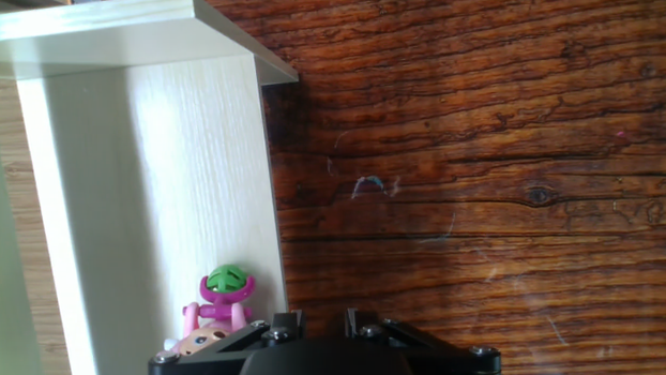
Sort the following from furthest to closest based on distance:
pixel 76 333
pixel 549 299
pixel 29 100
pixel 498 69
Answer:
1. pixel 549 299
2. pixel 498 69
3. pixel 76 333
4. pixel 29 100

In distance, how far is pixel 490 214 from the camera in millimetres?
597

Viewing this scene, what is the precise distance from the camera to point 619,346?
0.610 m

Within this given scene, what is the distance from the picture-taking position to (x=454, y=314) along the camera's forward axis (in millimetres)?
618

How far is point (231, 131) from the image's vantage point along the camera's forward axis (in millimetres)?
336

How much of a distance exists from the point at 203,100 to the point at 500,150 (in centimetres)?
38.5

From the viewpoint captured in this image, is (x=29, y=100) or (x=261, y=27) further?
(x=261, y=27)

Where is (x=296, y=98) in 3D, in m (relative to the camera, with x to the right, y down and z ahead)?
(-0.045, -0.109, 0.591)

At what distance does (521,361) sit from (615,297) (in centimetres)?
14.0

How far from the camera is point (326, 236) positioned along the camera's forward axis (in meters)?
0.614

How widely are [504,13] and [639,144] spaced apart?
223 mm

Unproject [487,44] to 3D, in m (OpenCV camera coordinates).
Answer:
(0.182, -0.168, 0.569)

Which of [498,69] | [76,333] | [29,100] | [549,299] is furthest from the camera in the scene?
[549,299]

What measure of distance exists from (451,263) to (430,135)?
0.532 feet

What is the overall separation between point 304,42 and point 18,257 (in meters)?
0.385

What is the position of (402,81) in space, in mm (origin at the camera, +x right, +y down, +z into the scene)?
(83, -127, 580)

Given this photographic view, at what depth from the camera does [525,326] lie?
0.615 meters

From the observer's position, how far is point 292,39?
581 millimetres

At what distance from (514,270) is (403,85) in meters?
0.269

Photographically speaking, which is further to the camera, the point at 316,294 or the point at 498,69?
the point at 316,294

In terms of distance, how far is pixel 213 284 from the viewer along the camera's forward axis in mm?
328

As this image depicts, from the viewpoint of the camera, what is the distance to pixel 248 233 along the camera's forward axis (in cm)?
34.5

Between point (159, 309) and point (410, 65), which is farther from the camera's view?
point (410, 65)
